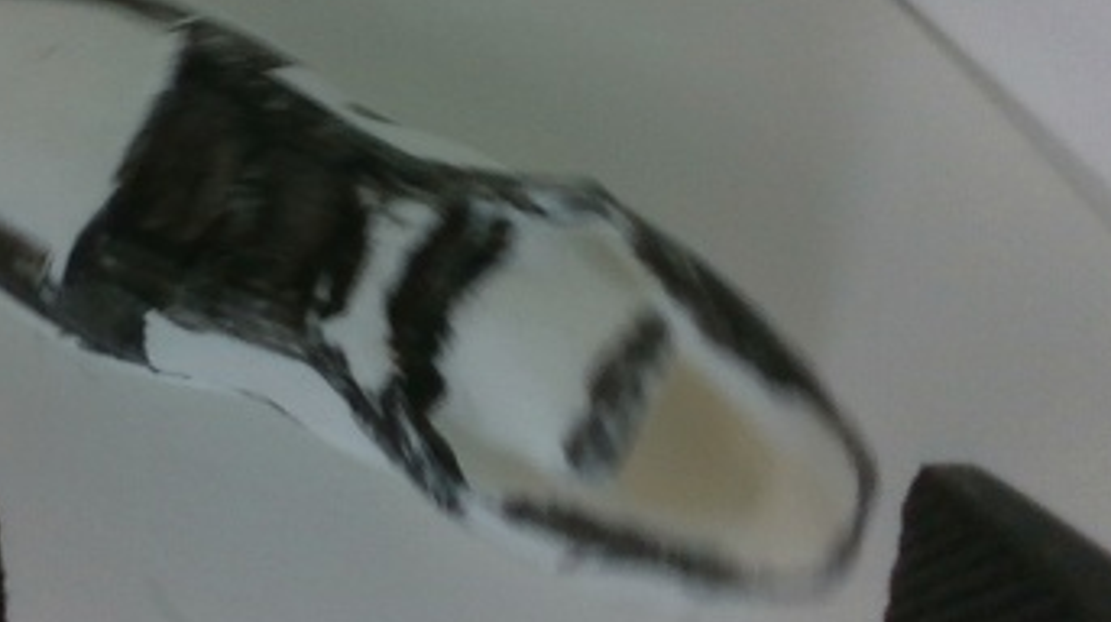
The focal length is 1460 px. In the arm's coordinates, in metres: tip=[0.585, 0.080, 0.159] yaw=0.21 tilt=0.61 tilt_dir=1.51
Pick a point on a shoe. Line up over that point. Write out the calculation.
Shoe: pixel (270, 244)
Where the gripper would land: (271, 557)
Error right in the picture ~ -0.007 m
Error up in the picture ~ 0.041 m
Picture right, in the arm's axes = (cos(yaw), sin(yaw)) = (cos(0.21), sin(0.21)) = (0.978, 0.208)
Picture up, in the arm's axes = (-sin(yaw), cos(yaw)) = (-0.208, 0.978)
Move = error right * picture right + error up * picture up = -0.007 * (0.978, 0.208) + 0.041 * (-0.208, 0.978) = (-0.015, 0.039) m
New position = tip + move = (0.585, 0.080) + (-0.015, 0.039) = (0.570, 0.119) m
Length of the move = sqrt((-0.015)**2 + 0.039**2) = 0.042 m
Already lined up (within 0.02 m)? 0.042 >= 0.02, so no
